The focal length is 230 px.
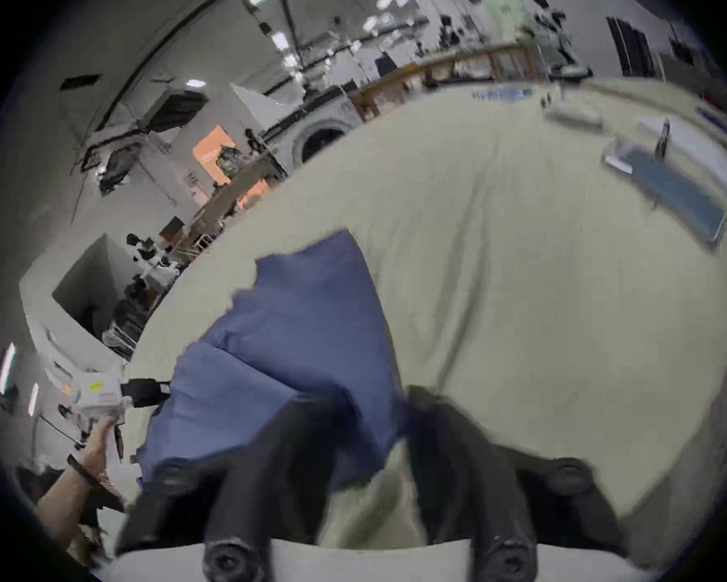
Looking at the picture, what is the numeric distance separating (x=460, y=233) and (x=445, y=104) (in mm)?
610

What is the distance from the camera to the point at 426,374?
128 millimetres

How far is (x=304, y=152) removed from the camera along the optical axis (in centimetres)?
127.4

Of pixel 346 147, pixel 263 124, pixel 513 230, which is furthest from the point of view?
pixel 263 124

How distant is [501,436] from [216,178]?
720.9 cm

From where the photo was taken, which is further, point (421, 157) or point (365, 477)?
point (421, 157)

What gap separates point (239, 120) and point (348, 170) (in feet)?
20.850

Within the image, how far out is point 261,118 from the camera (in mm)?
4667

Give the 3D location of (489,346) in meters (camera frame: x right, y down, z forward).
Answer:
(0.072, 0.032, 0.118)

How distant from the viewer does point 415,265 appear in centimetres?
18.5

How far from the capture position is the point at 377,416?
9.7 centimetres

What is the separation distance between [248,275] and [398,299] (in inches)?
12.12

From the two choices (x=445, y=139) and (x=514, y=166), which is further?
(x=445, y=139)

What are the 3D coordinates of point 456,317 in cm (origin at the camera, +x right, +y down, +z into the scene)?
(5.9, 1.7, 13.9)

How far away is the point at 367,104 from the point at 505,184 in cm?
146.1

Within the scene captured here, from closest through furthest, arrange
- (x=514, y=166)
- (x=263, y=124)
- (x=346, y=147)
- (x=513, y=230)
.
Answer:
1. (x=513, y=230)
2. (x=514, y=166)
3. (x=346, y=147)
4. (x=263, y=124)

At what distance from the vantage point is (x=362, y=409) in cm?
10.0

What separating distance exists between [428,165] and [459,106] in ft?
1.210

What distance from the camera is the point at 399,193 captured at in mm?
273

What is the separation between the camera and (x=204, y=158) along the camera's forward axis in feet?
15.092

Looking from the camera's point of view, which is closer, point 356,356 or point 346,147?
point 356,356

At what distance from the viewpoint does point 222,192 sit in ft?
4.365

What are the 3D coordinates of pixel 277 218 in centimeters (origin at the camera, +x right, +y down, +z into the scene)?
(-20.8, -17.3, 51.2)
